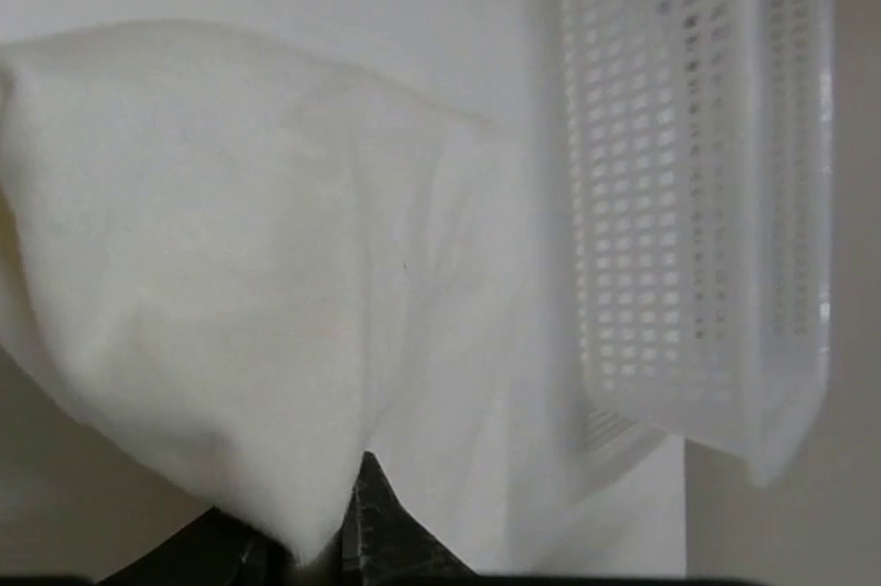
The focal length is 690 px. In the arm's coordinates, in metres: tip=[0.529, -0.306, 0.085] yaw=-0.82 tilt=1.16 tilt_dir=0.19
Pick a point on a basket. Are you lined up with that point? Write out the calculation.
Basket: at (697, 60)
Going straight down, the gripper lands at: (132, 445)
Offset right in the picture ≈ 0.258 m
Offset up in the picture ≈ 0.179 m
Picture right, in the arm's axes = (cos(yaw), sin(yaw)) = (cos(-0.82), sin(-0.82)) = (0.682, -0.731)
Picture up, in the arm's axes = (-sin(yaw), cos(yaw)) = (0.731, 0.682)
Move = offset right × picture right + offset up × picture up = 0.258 × (0.682, -0.731) + 0.179 × (0.731, 0.682) = (0.307, -0.067) m
New position = tip + move = (0.529, -0.306) + (0.307, -0.067) = (0.836, -0.373) m
Length of the move = √(0.307² + (-0.067)²) = 0.314 m
Lined up (within 0.02 m)? 0.314 ≥ 0.02, so no
